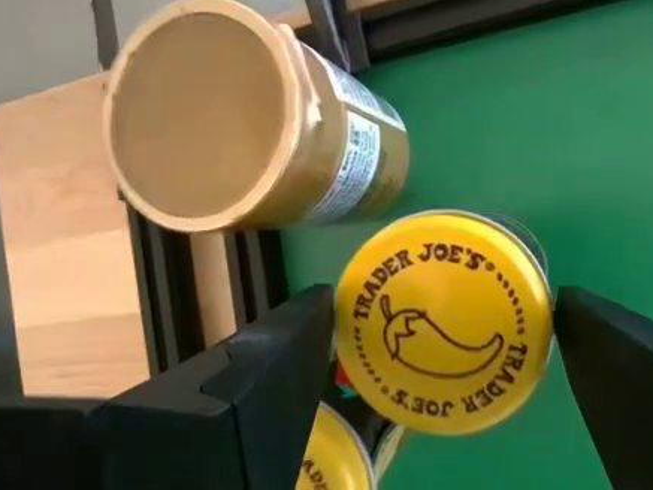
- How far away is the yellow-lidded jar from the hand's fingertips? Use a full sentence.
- The yellow-lidded jar lies roughly 12 millimetres from the fingertips.
